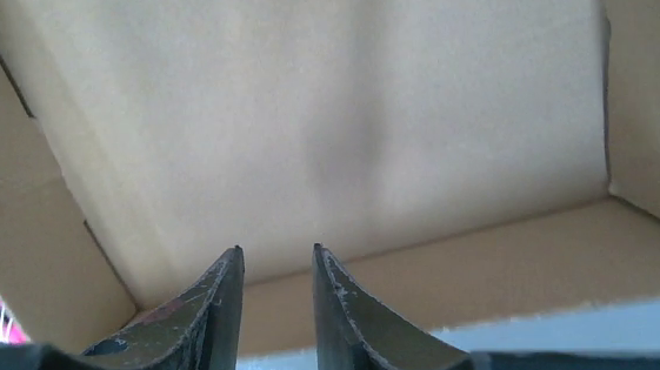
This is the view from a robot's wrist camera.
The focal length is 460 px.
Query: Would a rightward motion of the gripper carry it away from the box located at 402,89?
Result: no
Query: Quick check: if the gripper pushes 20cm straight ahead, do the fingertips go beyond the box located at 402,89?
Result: yes
